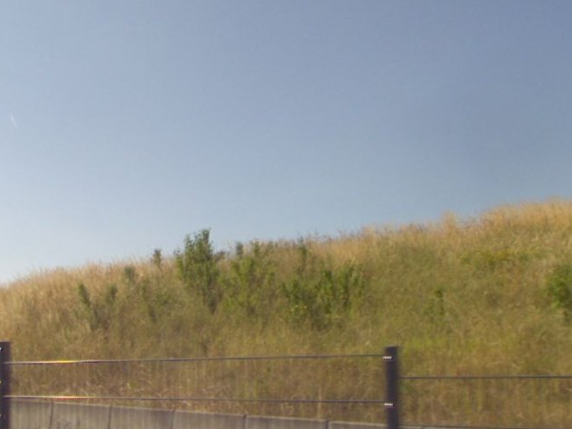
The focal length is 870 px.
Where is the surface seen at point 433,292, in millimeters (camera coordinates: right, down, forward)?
(2783, 1505, 17779)

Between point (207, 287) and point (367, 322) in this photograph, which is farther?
point (207, 287)

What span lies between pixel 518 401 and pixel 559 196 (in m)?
15.2

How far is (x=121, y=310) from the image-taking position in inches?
819

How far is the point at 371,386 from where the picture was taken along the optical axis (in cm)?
1392

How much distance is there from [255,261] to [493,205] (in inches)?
295

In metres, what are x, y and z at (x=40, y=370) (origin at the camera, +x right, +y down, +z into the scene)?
(-4.93, 2.99, 16.93)

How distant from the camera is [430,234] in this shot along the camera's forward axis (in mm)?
23047

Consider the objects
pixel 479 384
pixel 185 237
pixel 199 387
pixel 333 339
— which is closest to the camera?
pixel 479 384

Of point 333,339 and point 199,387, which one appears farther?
point 333,339

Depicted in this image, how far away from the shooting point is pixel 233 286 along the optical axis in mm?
18705

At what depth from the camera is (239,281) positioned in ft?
61.7

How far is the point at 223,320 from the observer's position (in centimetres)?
1822

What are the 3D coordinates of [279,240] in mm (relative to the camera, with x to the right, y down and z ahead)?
(-219, 711, 24476)

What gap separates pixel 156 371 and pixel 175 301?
330 cm

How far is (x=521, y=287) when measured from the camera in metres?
16.2

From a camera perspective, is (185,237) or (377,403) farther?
(185,237)

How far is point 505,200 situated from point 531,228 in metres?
1.00

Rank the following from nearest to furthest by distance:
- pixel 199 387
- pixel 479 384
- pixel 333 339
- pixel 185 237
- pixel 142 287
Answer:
pixel 479 384 → pixel 199 387 → pixel 333 339 → pixel 142 287 → pixel 185 237

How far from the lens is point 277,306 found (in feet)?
58.1

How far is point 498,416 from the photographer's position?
40.7 feet

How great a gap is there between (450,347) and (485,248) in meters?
6.24

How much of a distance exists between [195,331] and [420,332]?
4.70 metres
